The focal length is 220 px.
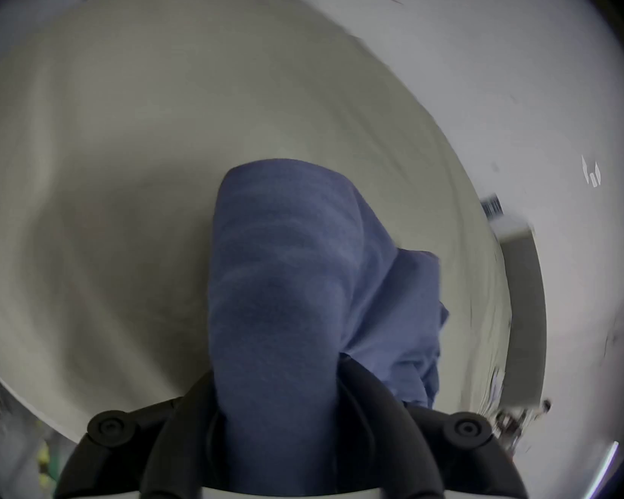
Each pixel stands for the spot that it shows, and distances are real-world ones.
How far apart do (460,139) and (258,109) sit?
3.947 ft

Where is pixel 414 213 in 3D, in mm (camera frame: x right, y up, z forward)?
(150, 52, 289)

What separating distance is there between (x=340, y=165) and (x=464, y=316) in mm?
403

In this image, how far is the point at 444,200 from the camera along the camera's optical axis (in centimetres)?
42.0

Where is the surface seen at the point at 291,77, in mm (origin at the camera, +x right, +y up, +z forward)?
(-20, 214, 211)

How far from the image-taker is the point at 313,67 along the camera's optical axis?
9.54 inches

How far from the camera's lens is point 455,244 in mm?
398

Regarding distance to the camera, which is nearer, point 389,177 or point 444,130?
point 389,177

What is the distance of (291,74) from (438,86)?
959mm

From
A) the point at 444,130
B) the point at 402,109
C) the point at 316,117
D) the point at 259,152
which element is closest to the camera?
the point at 259,152

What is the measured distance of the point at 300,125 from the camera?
7.61 inches

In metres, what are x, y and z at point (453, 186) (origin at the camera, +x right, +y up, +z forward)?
(0.443, 0.194, 0.563)

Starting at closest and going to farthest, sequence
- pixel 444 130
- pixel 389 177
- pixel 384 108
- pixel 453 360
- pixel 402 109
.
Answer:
pixel 389 177 < pixel 453 360 < pixel 384 108 < pixel 402 109 < pixel 444 130

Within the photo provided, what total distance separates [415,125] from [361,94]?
10.97 inches

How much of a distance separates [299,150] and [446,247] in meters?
0.320

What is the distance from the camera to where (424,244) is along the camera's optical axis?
287 mm

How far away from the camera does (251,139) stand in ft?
0.511

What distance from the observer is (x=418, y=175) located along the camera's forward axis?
0.347 m

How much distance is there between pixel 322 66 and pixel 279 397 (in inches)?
15.55

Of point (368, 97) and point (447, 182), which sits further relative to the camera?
point (447, 182)

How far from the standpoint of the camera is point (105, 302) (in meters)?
0.079

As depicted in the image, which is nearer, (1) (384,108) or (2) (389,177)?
(2) (389,177)

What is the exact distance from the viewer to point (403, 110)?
47.6 cm
